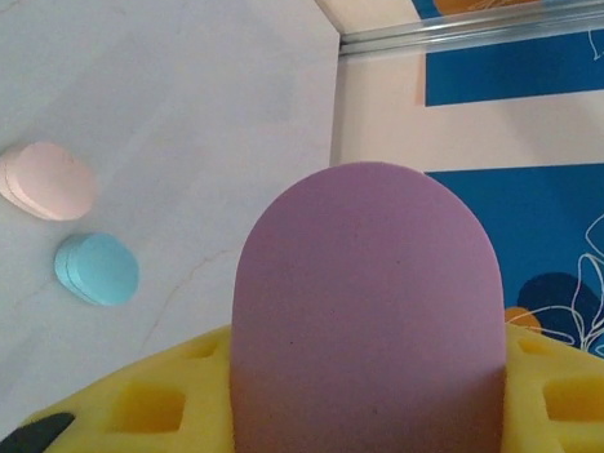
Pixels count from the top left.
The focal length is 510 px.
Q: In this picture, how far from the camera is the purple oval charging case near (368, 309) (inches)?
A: 2.8 inches
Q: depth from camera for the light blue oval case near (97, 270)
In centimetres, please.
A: 34.2 centimetres
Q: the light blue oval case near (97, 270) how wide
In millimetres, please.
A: 55 millimetres
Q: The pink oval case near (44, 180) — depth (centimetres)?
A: 31.0 centimetres
